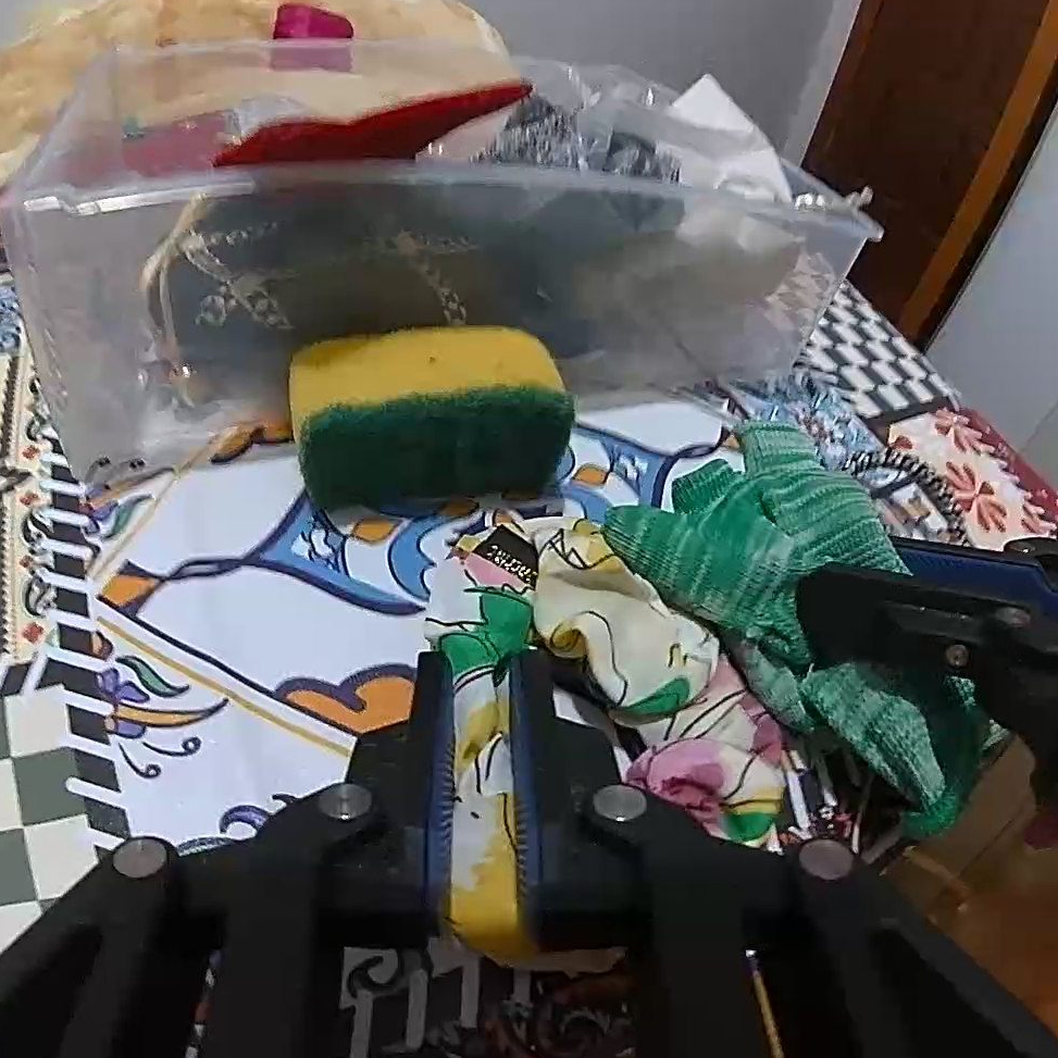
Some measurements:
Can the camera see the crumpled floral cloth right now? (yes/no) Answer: Yes
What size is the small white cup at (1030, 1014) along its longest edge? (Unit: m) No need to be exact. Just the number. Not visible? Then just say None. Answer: None
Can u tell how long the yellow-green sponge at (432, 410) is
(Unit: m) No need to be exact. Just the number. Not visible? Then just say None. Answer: 0.06
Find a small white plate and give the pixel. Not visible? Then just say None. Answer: None
